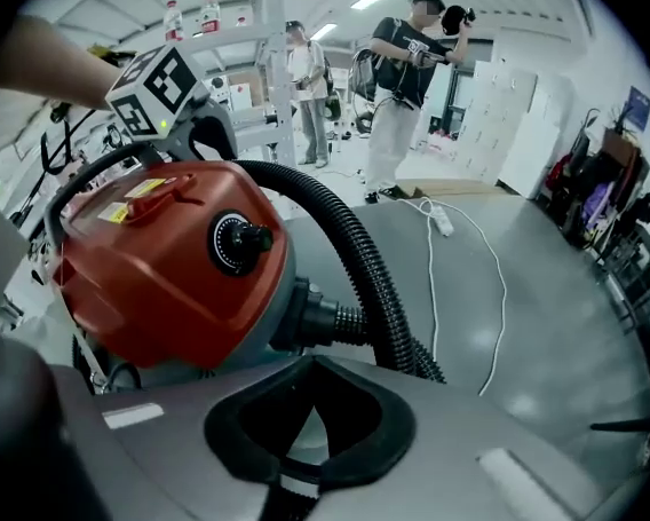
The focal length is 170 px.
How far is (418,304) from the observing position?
0.51 meters

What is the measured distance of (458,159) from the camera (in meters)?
2.36

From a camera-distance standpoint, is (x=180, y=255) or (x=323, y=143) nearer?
(x=180, y=255)

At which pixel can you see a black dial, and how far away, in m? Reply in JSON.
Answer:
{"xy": [234, 241], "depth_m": 0.110}

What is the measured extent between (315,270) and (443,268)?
1.611 feet

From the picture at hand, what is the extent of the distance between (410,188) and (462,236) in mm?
958

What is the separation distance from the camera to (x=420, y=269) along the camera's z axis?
0.60 metres

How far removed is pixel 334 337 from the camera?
0.610 feet

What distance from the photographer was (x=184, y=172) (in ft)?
0.39

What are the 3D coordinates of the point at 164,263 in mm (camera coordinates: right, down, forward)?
(-89, 1, 74)

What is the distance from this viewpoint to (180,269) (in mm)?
82

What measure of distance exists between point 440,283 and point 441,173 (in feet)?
8.04

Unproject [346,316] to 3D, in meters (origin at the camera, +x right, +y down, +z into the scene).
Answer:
(0.024, 0.064, 0.190)

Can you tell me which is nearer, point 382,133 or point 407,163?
point 382,133

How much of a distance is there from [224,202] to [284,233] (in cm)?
7.3

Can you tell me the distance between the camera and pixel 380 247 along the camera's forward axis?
26.22 inches

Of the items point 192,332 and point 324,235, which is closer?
point 192,332

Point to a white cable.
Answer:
[431,258]

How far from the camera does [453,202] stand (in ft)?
3.20
